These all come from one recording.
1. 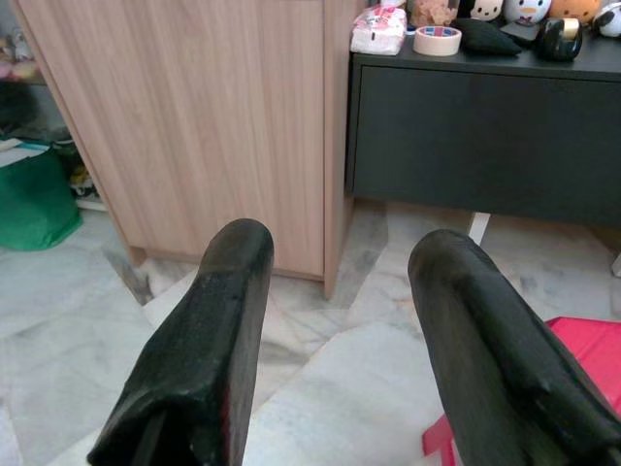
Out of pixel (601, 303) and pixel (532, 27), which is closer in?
Pixel (532, 27).
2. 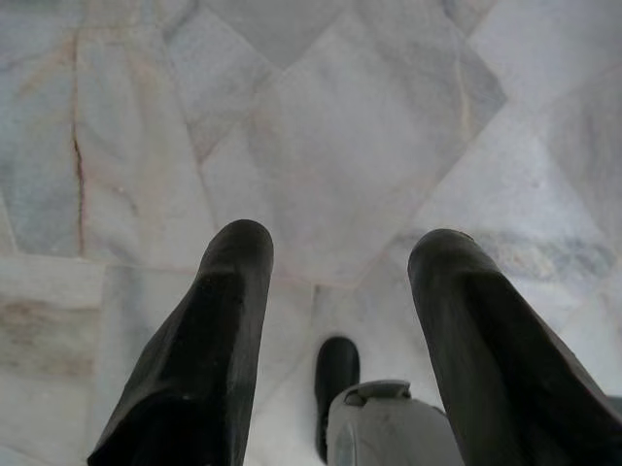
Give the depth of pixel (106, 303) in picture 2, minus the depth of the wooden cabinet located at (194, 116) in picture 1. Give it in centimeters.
-11.5 centimetres.
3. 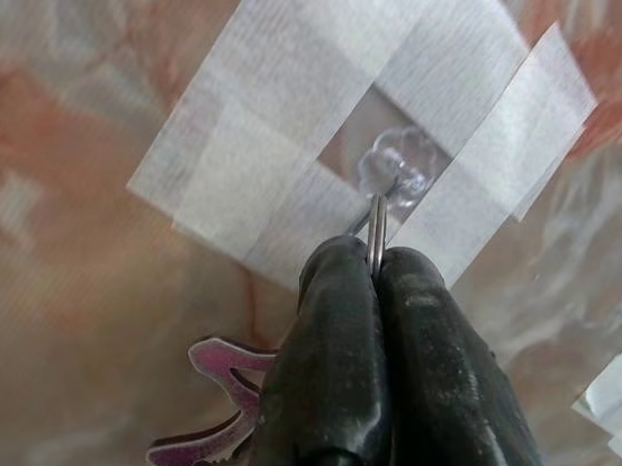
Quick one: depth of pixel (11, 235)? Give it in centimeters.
10.0 centimetres.
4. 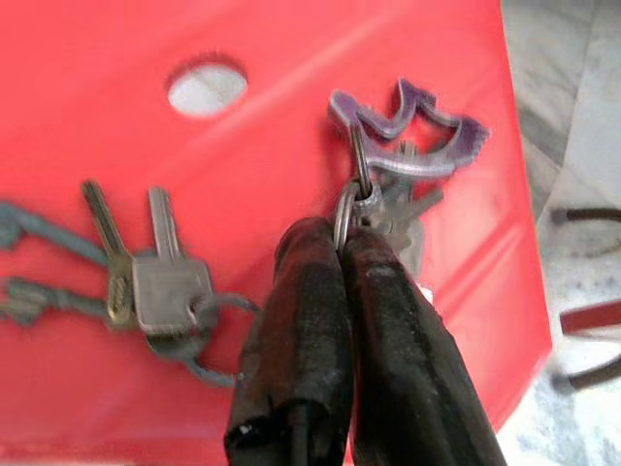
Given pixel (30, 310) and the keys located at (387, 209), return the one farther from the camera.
The keys located at (387, 209).
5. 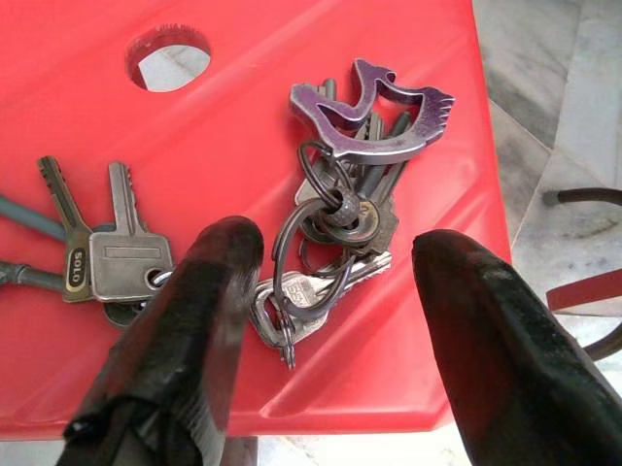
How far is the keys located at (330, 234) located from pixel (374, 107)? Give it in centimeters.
5.7 centimetres.
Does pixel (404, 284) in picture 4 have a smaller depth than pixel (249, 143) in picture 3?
Yes.
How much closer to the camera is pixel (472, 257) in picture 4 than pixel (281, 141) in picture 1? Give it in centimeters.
61.0 centimetres.
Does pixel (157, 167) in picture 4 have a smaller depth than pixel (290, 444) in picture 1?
Yes.
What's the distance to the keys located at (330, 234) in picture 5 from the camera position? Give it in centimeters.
12.5 centimetres.
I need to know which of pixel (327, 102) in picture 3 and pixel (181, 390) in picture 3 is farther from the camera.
Pixel (181, 390) in picture 3.
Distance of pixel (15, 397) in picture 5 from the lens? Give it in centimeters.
10.8 centimetres.
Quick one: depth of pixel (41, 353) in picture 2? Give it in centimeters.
62.9 centimetres.
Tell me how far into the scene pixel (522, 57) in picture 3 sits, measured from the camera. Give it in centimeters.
12.0 centimetres.
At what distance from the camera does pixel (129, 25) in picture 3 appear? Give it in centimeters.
9.1 centimetres.
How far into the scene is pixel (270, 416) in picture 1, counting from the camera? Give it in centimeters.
80.7 centimetres.
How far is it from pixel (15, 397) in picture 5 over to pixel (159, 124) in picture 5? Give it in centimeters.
9.2 centimetres.
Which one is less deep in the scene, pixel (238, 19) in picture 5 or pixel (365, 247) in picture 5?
Pixel (365, 247) in picture 5.
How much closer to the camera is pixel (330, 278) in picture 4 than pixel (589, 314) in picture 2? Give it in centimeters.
59.7 centimetres.
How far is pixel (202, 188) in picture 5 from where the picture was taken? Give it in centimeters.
13.0 centimetres.
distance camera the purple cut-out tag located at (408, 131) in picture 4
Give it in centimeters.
13.2 centimetres.
